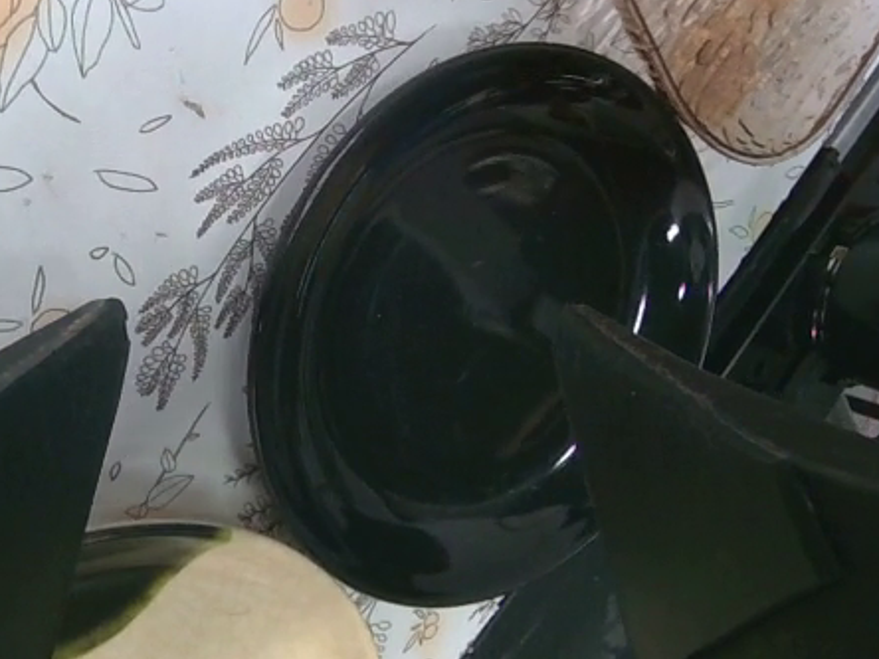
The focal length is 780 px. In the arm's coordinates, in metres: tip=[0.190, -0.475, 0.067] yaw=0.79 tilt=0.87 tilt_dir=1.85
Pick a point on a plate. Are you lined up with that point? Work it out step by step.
Plate: at (523, 179)
Going straight down, the gripper lands at: (288, 295)
Error right in the picture ≈ 0.074 m
Error up in the picture ≈ 0.022 m
Picture right, in the arm's axes = (cos(yaw), sin(yaw)) = (cos(0.79), sin(0.79)) = (0.704, 0.710)
Picture up, in the arm's axes = (-sin(yaw), cos(yaw)) = (-0.710, 0.704)
Move = error right × picture right + error up × picture up = 0.074 × (0.704, 0.710) + 0.022 × (-0.710, 0.704) = (0.036, 0.068) m
New position = tip + move = (0.190, -0.475) + (0.036, 0.068) = (0.226, -0.407) m
Length of the move = √(0.036² + 0.068²) = 0.077 m
Lined up (within 0.02 m)? 0.077 ≥ 0.02, so no
